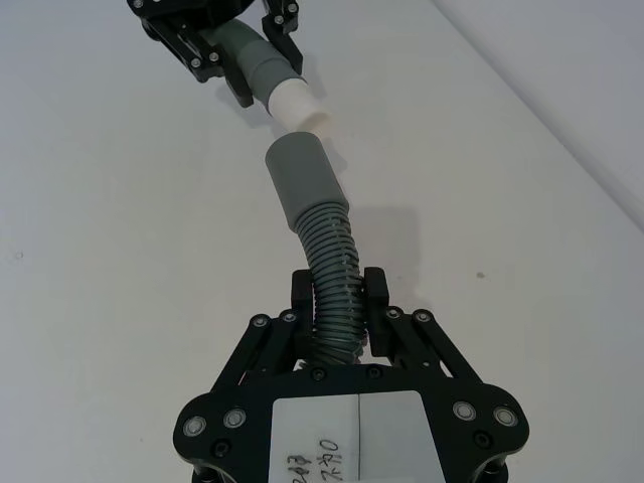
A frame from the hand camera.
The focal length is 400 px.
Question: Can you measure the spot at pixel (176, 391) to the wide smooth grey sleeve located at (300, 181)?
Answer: 6.8 in

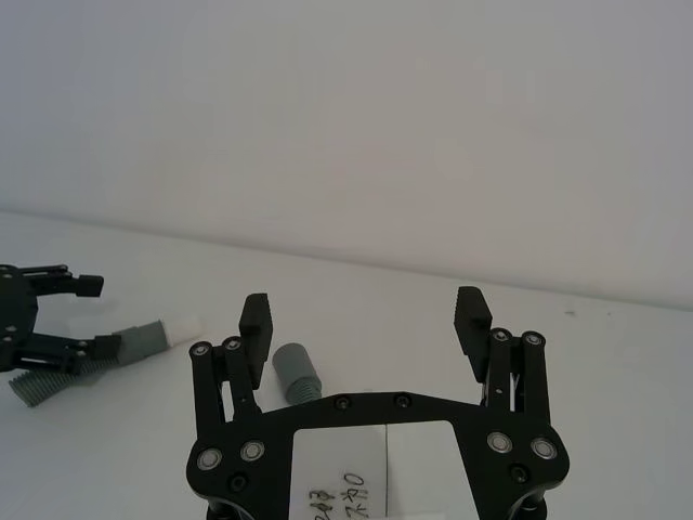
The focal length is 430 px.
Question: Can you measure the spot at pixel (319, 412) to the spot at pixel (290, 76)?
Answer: 13.9 in

